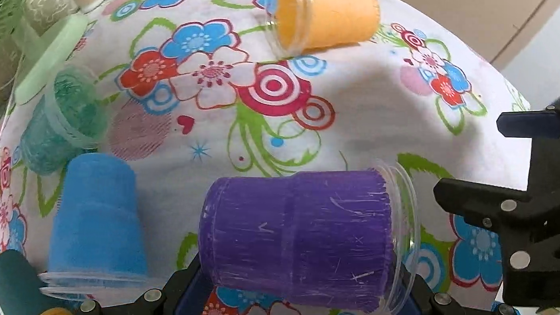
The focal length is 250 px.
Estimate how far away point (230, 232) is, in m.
0.09
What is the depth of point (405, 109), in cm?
18.4
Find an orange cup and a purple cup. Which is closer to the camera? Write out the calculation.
Orange cup: pixel (325, 12), depth ≈ 14.2 cm
Purple cup: pixel (297, 238), depth ≈ 8.4 cm
Compare the depths: 8.4 < 14.2
Closer: purple cup
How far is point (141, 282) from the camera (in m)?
0.13
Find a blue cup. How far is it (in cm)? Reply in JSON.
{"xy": [98, 222], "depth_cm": 9.5}
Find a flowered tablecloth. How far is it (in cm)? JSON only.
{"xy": [357, 110], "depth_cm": 17.9}
